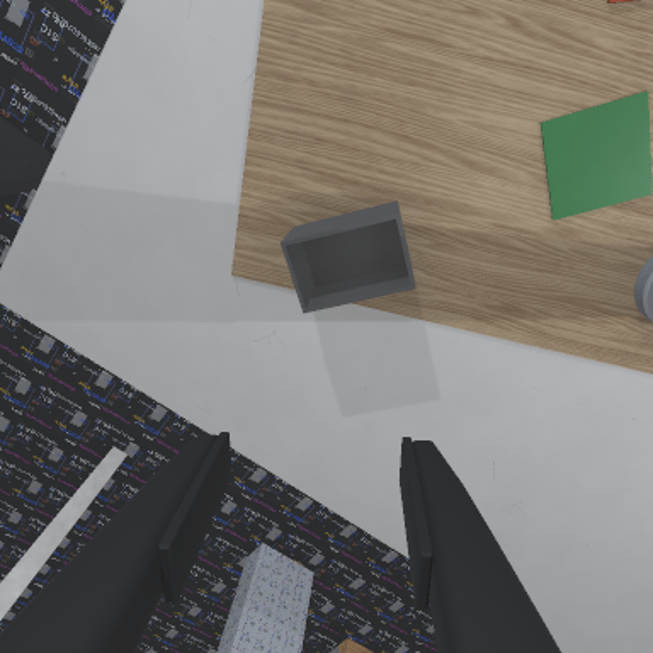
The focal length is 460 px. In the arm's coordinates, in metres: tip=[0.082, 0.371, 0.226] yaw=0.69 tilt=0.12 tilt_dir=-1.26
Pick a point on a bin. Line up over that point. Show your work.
Bin: at (349, 257)
Spot straight below the gripper: (363, 225)
Offset right in the image ≈ -0.016 m
Offset up in the image ≈ -0.046 m
Image right, in the arm's axes = (cos(yaw), sin(yaw)) = (cos(0.69), sin(0.69)) = (0.771, 0.637)
Image up, in the arm's axes = (-sin(yaw), cos(yaw)) = (-0.637, 0.771)
Move = offset right · image right + offset up · image up = -0.016 · (0.771, 0.637) + (-0.046) · (-0.637, 0.771) = (0.017, -0.046) m
Goal = tip + move = (0.082, 0.371) + (0.017, -0.046) = (0.099, 0.325) m
Length of the move = √(0.017² + (-0.046)²) = 0.049 m
Lined up already (within 0.02 m)? 0.049 ≥ 0.02, so no
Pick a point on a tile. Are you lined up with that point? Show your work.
Tile: at (599, 155)
Spot straight below the gripper: (363, 225)
Offset right in the image ≈ 0.204 m
Offset up in the image ≈ 0.059 m
Image right, in the arm's axes = (cos(yaw), sin(yaw)) = (cos(0.69), sin(0.69)) = (0.771, 0.637)
Image up, in the arm's axes = (-sin(yaw), cos(yaw)) = (-0.637, 0.771)
Move = offset right · image right + offset up · image up = 0.204 · (0.771, 0.637) + 0.059 · (-0.637, 0.771) = (0.120, 0.175) m
Goal = tip + move = (0.082, 0.371) + (0.120, 0.175) = (0.202, 0.546) m
Length of the move = √(0.120² + 0.175²) = 0.212 m
Lined up (within 0.02 m)? 0.212 ≥ 0.02, so no
